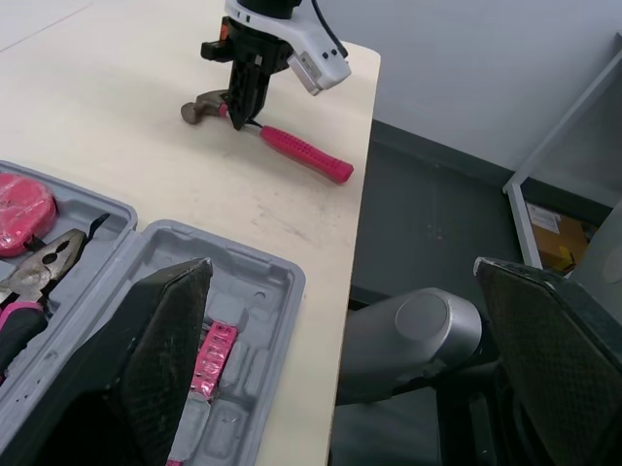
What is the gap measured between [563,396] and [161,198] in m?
0.301

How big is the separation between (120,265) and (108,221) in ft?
0.152

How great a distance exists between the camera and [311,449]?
0.225 metres

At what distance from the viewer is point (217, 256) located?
27.7cm

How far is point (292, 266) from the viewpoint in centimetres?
27.7

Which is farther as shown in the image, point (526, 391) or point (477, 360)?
point (477, 360)

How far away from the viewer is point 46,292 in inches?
8.93

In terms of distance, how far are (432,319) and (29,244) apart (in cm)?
33.3

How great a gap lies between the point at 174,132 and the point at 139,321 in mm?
338

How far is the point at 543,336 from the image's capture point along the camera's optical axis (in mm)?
73

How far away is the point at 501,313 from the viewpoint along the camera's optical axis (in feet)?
0.293

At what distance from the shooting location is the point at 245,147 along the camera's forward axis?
1.251ft

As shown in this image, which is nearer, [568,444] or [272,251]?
[568,444]

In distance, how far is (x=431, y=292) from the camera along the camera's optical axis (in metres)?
0.392

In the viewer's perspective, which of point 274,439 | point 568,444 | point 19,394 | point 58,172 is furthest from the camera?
point 58,172

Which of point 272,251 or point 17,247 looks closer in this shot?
point 17,247

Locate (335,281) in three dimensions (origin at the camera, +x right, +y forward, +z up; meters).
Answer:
(0.019, 0.308, -0.037)

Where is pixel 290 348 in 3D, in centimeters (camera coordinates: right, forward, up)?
(-1.5, 26.1, -7.7)

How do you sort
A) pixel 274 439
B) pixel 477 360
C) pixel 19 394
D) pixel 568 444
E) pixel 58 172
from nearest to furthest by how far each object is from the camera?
pixel 568 444, pixel 19 394, pixel 274 439, pixel 58 172, pixel 477 360

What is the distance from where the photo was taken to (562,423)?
68 mm

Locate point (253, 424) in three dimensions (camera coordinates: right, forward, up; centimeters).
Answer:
(-3.3, 21.2, -10.6)

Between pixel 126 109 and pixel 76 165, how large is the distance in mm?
90

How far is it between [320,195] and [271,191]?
4.7 centimetres
